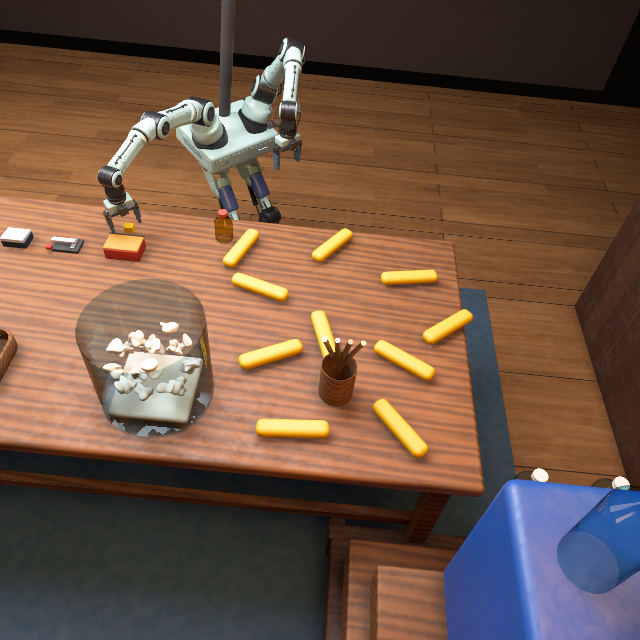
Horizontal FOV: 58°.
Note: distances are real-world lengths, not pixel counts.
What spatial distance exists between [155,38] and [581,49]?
361.2cm

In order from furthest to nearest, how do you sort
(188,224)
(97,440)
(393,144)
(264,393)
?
1. (393,144)
2. (188,224)
3. (264,393)
4. (97,440)

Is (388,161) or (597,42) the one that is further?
(597,42)

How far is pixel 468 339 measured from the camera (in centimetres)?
300.2

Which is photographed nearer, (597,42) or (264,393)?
(264,393)

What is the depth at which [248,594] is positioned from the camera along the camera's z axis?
2.108 metres

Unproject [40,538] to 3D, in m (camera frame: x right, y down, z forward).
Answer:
(-1.066, 0.833, 2.188)

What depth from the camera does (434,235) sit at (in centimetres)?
355.4

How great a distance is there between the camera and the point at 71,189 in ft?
11.832

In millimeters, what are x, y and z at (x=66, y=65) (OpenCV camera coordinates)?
(-2058, -2066, 4658)

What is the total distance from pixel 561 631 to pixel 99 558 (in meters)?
1.717

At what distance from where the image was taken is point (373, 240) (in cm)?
233.1

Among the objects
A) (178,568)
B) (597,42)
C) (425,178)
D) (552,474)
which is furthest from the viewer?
(597,42)

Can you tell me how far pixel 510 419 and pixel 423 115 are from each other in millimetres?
2768

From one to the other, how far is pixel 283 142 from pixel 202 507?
1484 mm

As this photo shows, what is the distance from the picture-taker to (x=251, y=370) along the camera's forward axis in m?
1.862

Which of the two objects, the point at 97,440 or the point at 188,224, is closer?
the point at 97,440

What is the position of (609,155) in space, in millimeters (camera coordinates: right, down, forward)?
(2180, -1239, 4319)

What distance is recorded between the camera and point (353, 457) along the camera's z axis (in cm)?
168.1

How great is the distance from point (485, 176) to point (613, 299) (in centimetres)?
153.9

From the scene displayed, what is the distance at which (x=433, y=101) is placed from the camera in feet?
15.368

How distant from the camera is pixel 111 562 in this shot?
214.8 cm

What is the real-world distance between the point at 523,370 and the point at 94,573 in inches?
83.83
